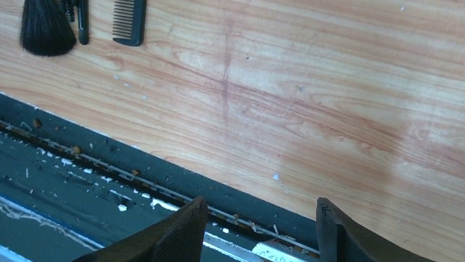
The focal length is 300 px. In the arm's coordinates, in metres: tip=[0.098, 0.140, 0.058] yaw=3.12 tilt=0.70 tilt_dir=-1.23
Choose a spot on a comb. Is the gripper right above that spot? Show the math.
Comb: at (123, 22)
Where the gripper would land: (288, 180)
Gap right in the picture ≈ -0.118 m
Gap up in the picture ≈ 0.103 m
Picture right, in the arm's axes = (cos(yaw), sin(yaw)) = (cos(3.12), sin(3.12)) = (-1.000, 0.022)
Picture up, in the arm's axes = (-sin(yaw), cos(yaw)) = (-0.022, -1.000)
Move = gap right × picture right + gap up × picture up = -0.118 × (-1.000, 0.022) + 0.103 × (-0.022, -1.000) = (0.116, -0.106) m
New position = tip + move = (0.098, 0.140) + (0.116, -0.106) = (0.214, 0.034) m
Distance to move = √(0.116² + (-0.106)²) = 0.157 m
Lined up (within 0.02 m)? 0.157 ≥ 0.02, so no
